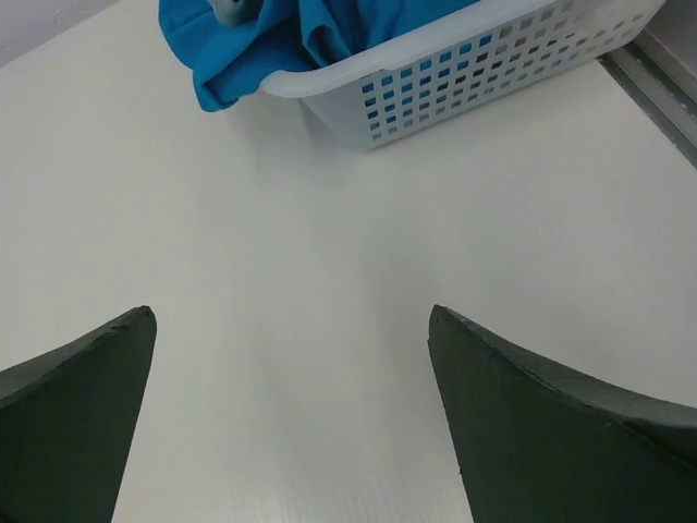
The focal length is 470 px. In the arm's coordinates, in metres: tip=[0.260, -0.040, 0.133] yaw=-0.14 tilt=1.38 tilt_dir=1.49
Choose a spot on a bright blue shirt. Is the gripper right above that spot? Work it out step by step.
Bright blue shirt: at (270, 39)
Going straight down, the gripper lands at: (371, 395)
Offset right in the picture ≈ -0.012 m
Offset up in the picture ≈ 0.141 m
Picture right, in the arm's axes = (cos(yaw), sin(yaw)) = (cos(-0.14), sin(-0.14)) = (0.990, -0.140)
Picture up, in the arm's axes = (-sin(yaw), cos(yaw)) = (0.140, 0.990)
Move = offset right × picture right + offset up × picture up = -0.012 × (0.990, -0.140) + 0.141 × (0.140, 0.990) = (0.008, 0.141) m
Goal = tip + move = (0.260, -0.040) + (0.008, 0.141) = (0.268, 0.101) m
Length of the move = √(0.008² + 0.141²) = 0.141 m
Lined up (within 0.02 m)? 0.141 ≥ 0.02, so no
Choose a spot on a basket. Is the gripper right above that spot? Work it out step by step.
Basket: at (478, 64)
Going straight down, the gripper lands at: (371, 395)
Offset right in the picture ≈ 0.084 m
Offset up in the picture ≈ 0.158 m
Picture right, in the arm's axes = (cos(yaw), sin(yaw)) = (cos(-0.14), sin(-0.14)) = (0.990, -0.140)
Picture up, in the arm's axes = (-sin(yaw), cos(yaw)) = (0.140, 0.990)
Move = offset right × picture right + offset up × picture up = 0.084 × (0.990, -0.140) + 0.158 × (0.140, 0.990) = (0.105, 0.145) m
Goal = tip + move = (0.260, -0.040) + (0.105, 0.145) = (0.365, 0.105) m
Length of the move = √(0.105² + 0.145²) = 0.179 m
Lined up (within 0.02 m)? 0.179 ≥ 0.02, so no
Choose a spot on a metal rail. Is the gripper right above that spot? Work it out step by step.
Metal rail: at (696, 119)
Going straight down, the gripper lands at: (371, 395)
Offset right in the picture ≈ 0.193 m
Offset up in the picture ≈ 0.135 m
Picture right, in the arm's axes = (cos(yaw), sin(yaw)) = (cos(-0.14), sin(-0.14)) = (0.990, -0.140)
Picture up, in the arm's axes = (-sin(yaw), cos(yaw)) = (0.140, 0.990)
Move = offset right × picture right + offset up × picture up = 0.193 × (0.990, -0.140) + 0.135 × (0.140, 0.990) = (0.210, 0.107) m
Goal = tip + move = (0.260, -0.040) + (0.210, 0.107) = (0.470, 0.067) m
Length of the move = √(0.210² + 0.107²) = 0.236 m
Lined up (within 0.02 m)? 0.236 ≥ 0.02, so no
